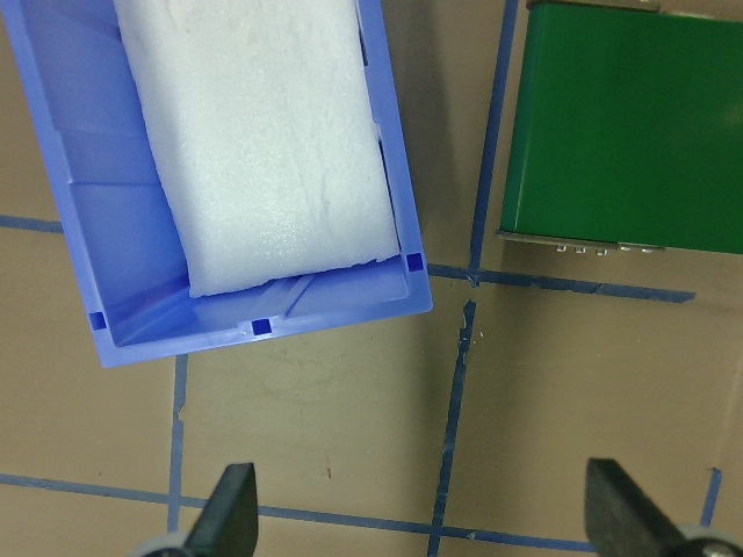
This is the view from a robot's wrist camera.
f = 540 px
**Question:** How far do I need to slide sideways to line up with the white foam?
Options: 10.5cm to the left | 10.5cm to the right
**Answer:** 10.5cm to the left

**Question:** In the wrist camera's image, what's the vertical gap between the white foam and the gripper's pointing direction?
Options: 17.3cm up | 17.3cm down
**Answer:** 17.3cm up

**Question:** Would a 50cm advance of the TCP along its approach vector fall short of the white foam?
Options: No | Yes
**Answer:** No

